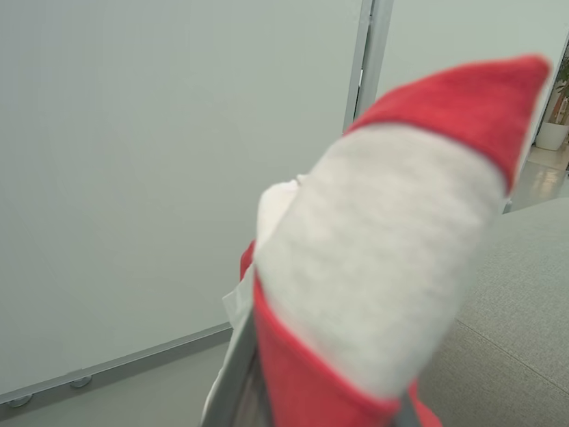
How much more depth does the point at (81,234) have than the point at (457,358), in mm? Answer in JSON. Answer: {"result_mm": 97}
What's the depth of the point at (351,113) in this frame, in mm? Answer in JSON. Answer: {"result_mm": 736}
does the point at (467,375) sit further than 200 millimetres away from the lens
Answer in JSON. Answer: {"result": true}
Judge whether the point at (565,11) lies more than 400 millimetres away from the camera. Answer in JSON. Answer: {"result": true}
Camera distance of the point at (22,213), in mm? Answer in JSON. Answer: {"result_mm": 477}
